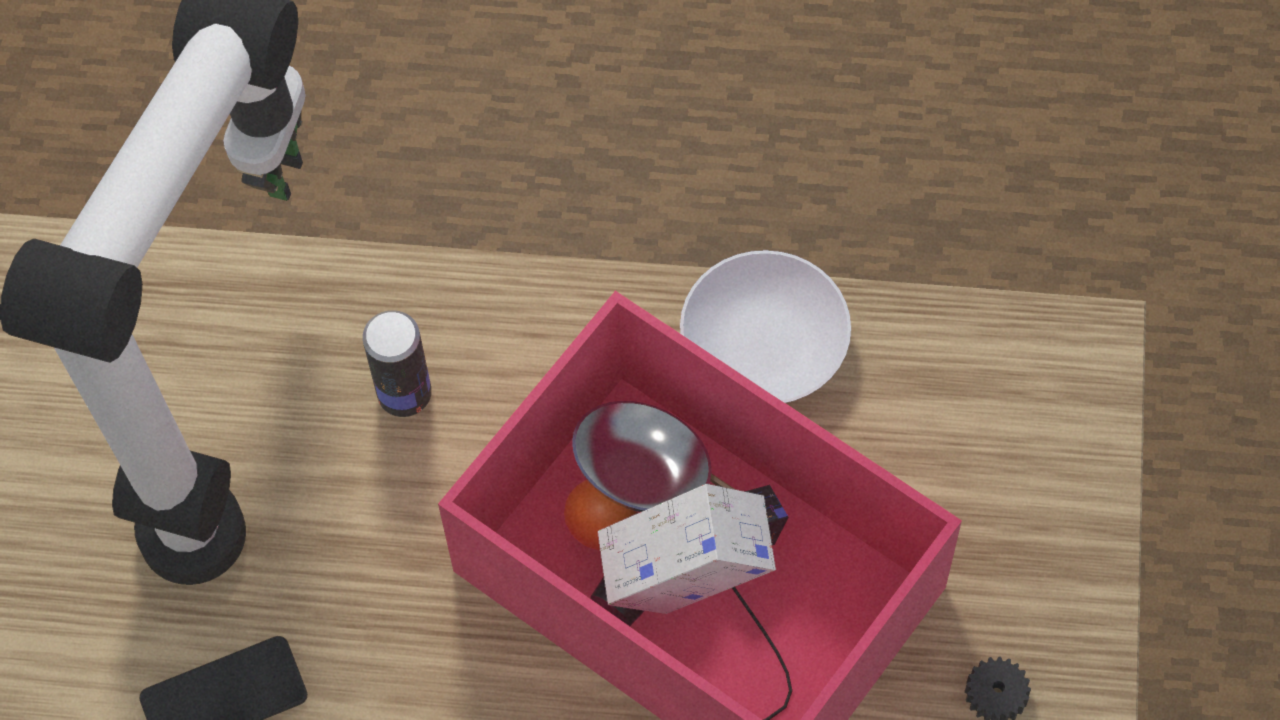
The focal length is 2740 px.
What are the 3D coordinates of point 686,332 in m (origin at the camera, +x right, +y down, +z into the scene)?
(0.045, -0.026, 2.633)

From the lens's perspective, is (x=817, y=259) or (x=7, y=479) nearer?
(x=7, y=479)

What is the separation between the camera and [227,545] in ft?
8.364

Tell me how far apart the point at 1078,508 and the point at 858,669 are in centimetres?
32.8

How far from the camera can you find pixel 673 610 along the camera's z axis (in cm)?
244.0

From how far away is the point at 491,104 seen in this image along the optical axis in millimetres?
3705

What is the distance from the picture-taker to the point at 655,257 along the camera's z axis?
360.2 cm

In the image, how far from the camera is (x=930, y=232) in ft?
11.845

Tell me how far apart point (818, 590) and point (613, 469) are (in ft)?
0.741

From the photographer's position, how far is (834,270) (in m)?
3.590

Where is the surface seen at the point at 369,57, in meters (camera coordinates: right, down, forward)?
(-0.369, -0.412, 3.739)

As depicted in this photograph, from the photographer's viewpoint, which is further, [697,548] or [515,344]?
[515,344]

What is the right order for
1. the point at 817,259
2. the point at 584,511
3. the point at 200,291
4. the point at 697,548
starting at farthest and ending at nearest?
the point at 817,259 → the point at 200,291 → the point at 584,511 → the point at 697,548

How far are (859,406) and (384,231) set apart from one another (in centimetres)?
115.3

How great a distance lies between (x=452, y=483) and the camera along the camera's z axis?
2609 mm

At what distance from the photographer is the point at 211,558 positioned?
100.17 inches

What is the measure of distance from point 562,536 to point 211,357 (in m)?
0.393
